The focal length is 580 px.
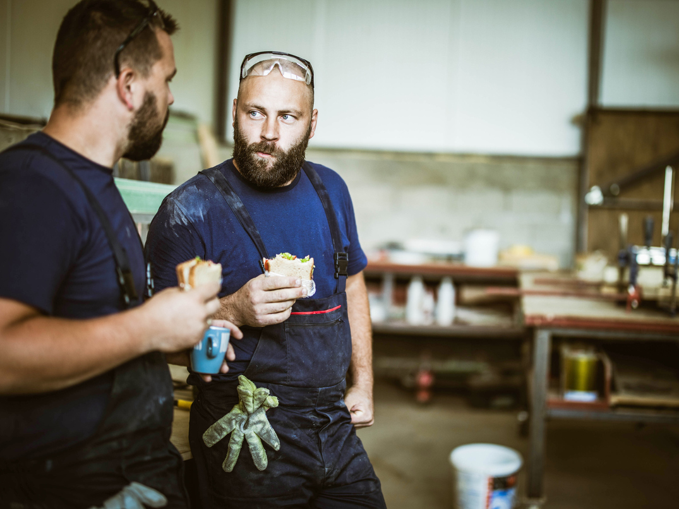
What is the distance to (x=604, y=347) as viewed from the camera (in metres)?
4.70

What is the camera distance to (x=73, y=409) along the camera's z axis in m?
1.15

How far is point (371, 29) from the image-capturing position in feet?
19.6

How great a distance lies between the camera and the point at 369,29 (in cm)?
597

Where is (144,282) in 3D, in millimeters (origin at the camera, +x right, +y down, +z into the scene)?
(-442, 64, 1317)

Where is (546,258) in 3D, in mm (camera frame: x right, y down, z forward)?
(1934, 38, 5475)

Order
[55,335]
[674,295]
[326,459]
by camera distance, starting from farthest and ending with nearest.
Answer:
1. [674,295]
2. [326,459]
3. [55,335]

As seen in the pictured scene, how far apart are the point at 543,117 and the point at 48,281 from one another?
5647 mm

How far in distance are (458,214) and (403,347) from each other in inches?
58.8

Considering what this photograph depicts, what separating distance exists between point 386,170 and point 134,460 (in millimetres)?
5062

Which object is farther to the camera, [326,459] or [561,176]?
[561,176]

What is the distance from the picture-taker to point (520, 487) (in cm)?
374

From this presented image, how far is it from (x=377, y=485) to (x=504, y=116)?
4816mm

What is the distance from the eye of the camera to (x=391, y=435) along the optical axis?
460cm

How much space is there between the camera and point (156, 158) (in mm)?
4486

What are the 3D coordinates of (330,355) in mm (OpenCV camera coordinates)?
(-28, 318, 1842)

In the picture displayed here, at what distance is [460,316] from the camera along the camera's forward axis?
214 inches

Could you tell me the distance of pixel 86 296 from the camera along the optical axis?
45.5 inches

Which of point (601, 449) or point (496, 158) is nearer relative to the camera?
point (601, 449)

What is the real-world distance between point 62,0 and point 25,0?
270 millimetres

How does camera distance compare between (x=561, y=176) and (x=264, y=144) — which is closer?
(x=264, y=144)

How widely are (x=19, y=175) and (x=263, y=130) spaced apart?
861mm

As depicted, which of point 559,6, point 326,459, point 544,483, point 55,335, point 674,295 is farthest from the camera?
point 559,6
